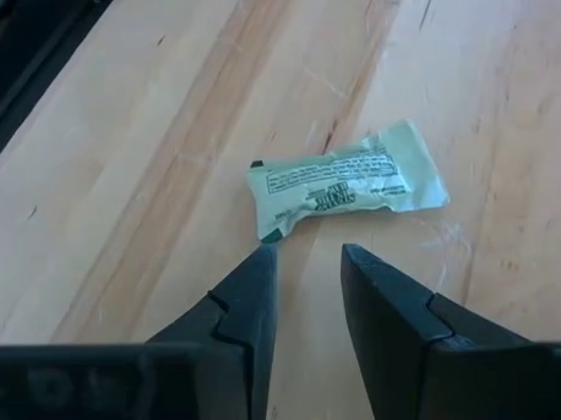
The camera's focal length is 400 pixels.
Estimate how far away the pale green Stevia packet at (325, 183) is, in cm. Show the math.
Actual size ≈ 5.6 cm
Edges: (255, 199), (432, 161)
Size in pixels = √((432 − 255)² + (199 − 161)²) = 181 px
Depth = focal length × actual size ÷ size in pixels = 400 × 5.6 ÷ 181 = 12.4 cm
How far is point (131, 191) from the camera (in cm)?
14.5
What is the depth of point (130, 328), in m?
0.122
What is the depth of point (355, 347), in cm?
9.2
